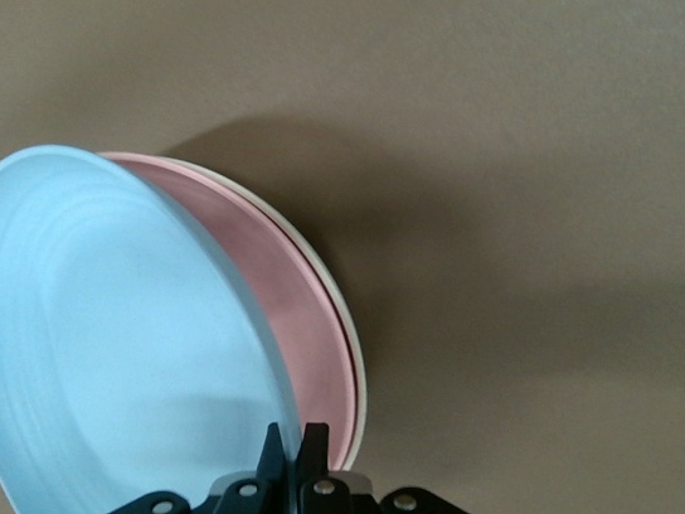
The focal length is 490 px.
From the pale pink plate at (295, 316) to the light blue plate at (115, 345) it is 9.3 cm.
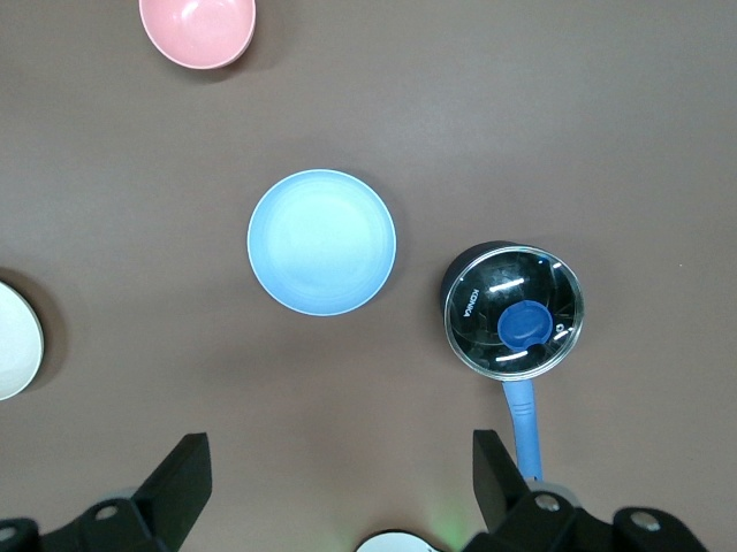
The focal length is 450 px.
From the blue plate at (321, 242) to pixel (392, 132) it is 17.4 cm.
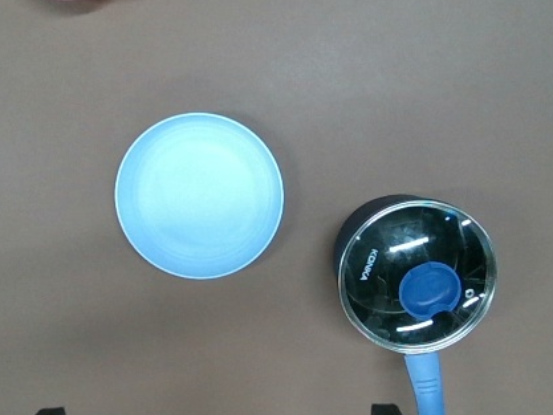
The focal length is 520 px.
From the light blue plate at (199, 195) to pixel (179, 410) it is 28.7 cm.
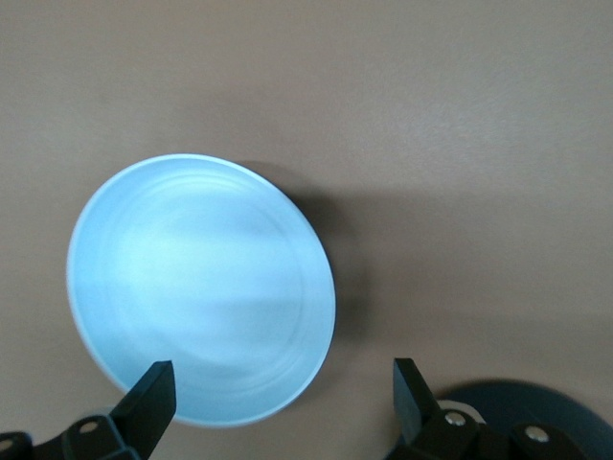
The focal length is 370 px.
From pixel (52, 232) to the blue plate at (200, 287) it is 14.1 cm.
